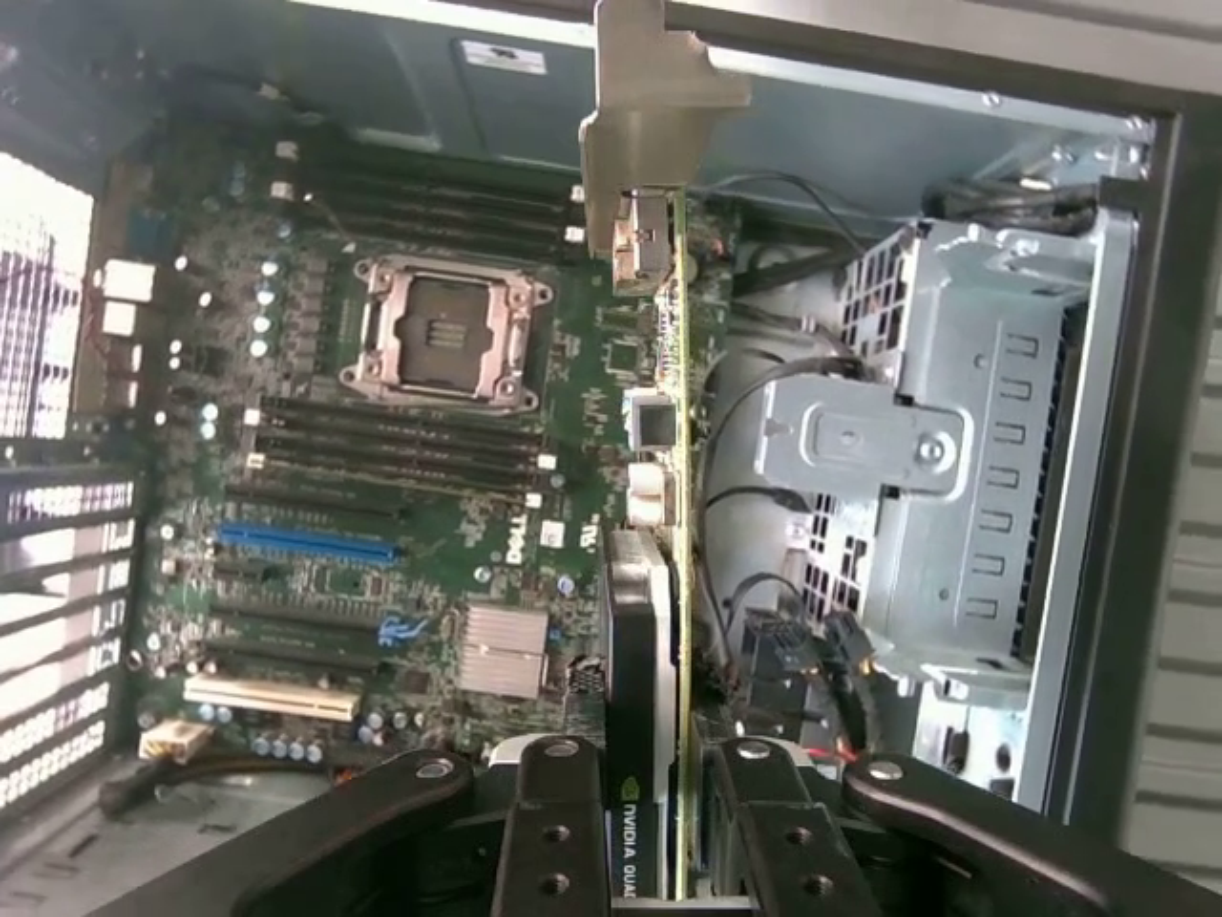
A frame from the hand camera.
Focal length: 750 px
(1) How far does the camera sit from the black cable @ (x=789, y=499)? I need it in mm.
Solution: 405
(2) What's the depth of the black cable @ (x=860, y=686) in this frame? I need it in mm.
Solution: 312
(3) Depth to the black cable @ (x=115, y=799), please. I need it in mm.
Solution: 329
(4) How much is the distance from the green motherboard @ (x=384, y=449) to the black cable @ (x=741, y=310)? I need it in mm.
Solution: 203
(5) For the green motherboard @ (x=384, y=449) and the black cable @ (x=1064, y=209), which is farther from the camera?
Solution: green motherboard
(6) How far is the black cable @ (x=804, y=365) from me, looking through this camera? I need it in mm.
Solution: 322
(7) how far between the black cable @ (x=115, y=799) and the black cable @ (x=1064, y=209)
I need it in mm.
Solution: 466
